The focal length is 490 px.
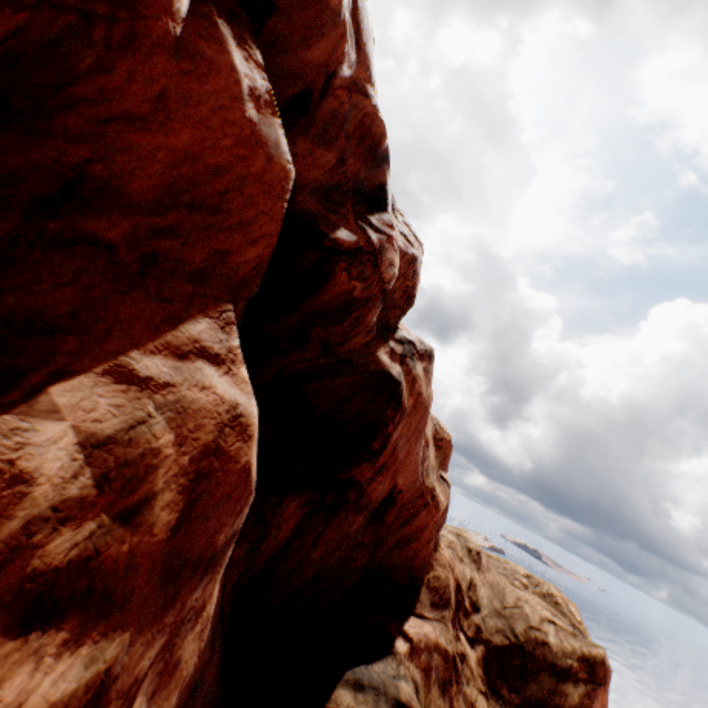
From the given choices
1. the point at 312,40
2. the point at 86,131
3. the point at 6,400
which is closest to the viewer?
the point at 6,400

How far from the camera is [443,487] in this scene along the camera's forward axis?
15762mm

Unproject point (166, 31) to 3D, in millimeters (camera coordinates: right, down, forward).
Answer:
(-1374, -2396, 3774)

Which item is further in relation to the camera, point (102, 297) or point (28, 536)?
point (102, 297)

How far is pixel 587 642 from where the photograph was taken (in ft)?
50.2

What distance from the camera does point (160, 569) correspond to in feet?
13.3

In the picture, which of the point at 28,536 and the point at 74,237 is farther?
the point at 74,237

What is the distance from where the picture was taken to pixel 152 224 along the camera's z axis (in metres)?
4.57

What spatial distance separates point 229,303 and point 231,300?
6 centimetres

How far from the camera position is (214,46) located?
4.32 metres

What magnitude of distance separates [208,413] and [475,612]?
45.9 feet

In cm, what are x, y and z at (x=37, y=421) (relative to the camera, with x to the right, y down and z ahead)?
(-199, 43, 329)

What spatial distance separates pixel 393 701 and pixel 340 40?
10.6 m

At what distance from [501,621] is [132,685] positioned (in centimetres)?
1438

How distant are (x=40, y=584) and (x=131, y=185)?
300cm

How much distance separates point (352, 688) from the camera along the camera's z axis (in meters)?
8.55

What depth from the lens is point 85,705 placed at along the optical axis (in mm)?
3282

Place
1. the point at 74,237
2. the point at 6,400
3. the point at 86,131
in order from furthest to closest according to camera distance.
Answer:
1. the point at 74,237
2. the point at 86,131
3. the point at 6,400

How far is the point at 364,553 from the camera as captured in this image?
38.3ft

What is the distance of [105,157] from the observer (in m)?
4.01

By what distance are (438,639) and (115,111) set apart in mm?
12008

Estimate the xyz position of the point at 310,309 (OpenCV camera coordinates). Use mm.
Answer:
(-695, -754, 8406)

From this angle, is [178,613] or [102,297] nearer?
[102,297]
